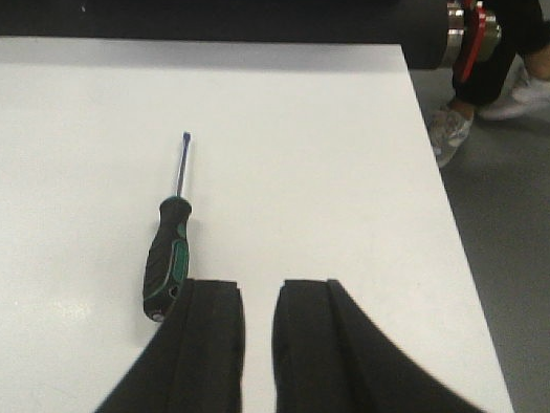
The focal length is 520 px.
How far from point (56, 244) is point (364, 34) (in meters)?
0.425

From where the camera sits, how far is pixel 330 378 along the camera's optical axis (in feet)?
0.277

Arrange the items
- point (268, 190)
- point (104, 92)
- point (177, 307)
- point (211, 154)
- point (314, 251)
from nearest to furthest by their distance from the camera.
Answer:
point (177, 307)
point (314, 251)
point (268, 190)
point (211, 154)
point (104, 92)

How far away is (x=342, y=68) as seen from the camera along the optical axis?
23.33 inches

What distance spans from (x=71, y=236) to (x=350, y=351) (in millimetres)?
382

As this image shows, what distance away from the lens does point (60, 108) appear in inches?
21.15

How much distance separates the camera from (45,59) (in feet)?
1.965

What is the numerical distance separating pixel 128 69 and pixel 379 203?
33.0 centimetres

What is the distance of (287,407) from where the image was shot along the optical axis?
0.078 metres

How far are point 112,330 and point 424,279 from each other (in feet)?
0.757

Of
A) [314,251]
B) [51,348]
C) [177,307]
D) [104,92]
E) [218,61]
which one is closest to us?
[177,307]

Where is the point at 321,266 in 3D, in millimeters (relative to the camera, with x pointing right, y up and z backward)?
(36, -47, -406)

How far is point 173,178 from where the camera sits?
1.543 feet

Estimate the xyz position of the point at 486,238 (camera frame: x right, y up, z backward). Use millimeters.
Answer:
(535, -80, -1342)

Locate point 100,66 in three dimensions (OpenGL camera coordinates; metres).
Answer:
(-0.202, 0.162, -0.590)

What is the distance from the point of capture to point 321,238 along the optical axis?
42.5 cm

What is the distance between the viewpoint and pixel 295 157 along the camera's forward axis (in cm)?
49.1

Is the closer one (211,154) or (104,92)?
(211,154)

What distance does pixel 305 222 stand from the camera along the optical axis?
43.7 cm

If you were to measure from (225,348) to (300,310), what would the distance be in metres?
0.018

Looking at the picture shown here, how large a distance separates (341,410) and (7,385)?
32.9cm

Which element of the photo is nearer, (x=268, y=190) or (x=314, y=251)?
(x=314, y=251)

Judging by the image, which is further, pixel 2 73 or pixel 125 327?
pixel 2 73
